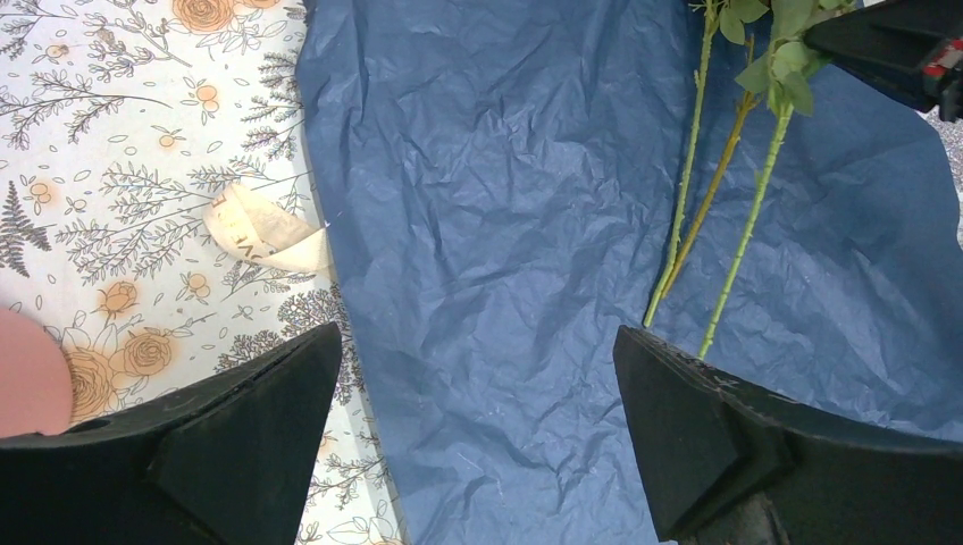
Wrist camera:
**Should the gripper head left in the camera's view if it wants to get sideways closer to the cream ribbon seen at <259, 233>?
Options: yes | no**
yes

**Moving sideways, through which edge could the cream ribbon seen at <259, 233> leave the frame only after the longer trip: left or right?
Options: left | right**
right

